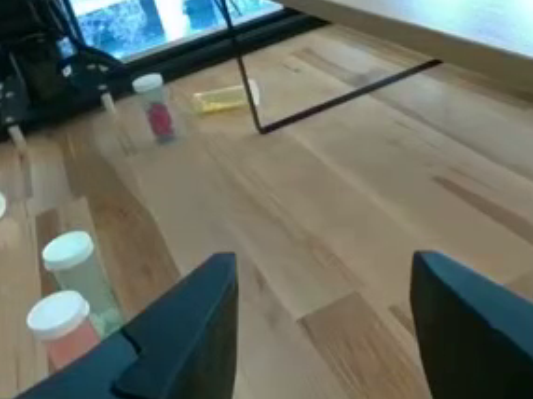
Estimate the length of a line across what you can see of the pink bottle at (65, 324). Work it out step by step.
Physical span ≈ 2.4 cm
Edge pixels: (41, 340), (88, 310)
Span in pixels = √((88 - 41)² + (340 - 310)²) = 56 px
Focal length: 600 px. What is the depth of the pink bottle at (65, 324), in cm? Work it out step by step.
Distance = focal length × physical span / span in pixels = 600 × 2.4 / 56 = 25.7 cm
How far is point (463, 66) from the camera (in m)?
0.221
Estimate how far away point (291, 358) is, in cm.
30.1
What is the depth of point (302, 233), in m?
0.394
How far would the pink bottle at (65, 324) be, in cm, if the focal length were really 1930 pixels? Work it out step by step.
Distance = focal length × physical span / span in pixels = 1930 × 2.4 / 56 = 82.7 cm
